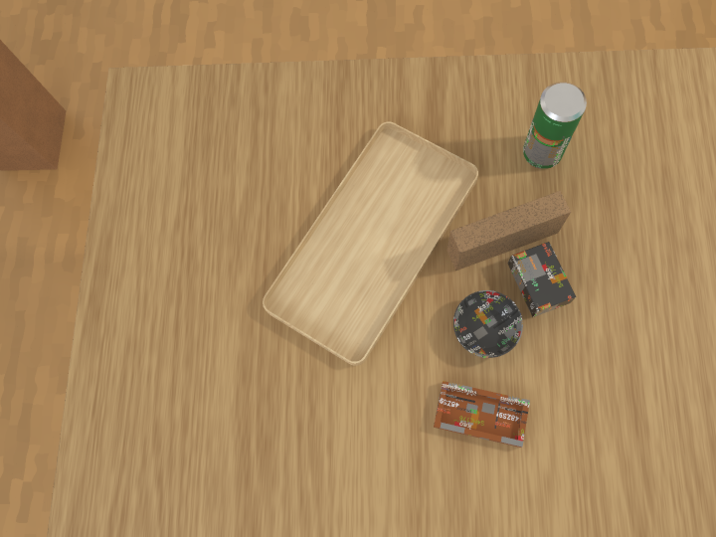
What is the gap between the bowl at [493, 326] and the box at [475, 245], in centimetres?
4 cm

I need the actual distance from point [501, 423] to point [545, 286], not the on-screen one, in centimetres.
17 cm

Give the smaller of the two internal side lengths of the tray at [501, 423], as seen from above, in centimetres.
4 cm

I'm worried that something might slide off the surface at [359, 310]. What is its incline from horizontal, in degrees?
0°

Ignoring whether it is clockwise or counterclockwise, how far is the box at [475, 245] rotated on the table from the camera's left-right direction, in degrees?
20°

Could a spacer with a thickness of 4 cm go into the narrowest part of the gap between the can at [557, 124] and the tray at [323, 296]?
yep

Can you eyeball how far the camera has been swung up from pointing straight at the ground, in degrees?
18°

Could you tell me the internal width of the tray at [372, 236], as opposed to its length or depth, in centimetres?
15 cm

